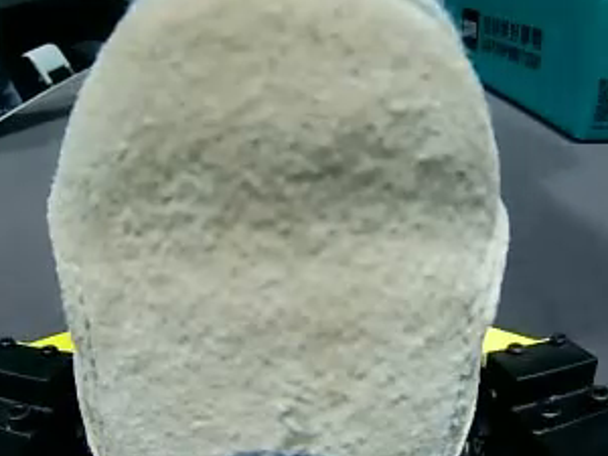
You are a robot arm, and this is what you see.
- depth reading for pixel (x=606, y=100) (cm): 31
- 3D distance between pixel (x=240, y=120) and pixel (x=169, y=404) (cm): 4
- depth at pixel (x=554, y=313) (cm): 16
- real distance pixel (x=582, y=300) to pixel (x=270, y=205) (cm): 18
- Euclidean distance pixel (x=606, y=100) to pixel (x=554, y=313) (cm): 27
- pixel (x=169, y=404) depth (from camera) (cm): 5
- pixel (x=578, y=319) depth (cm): 15
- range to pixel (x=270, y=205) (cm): 5
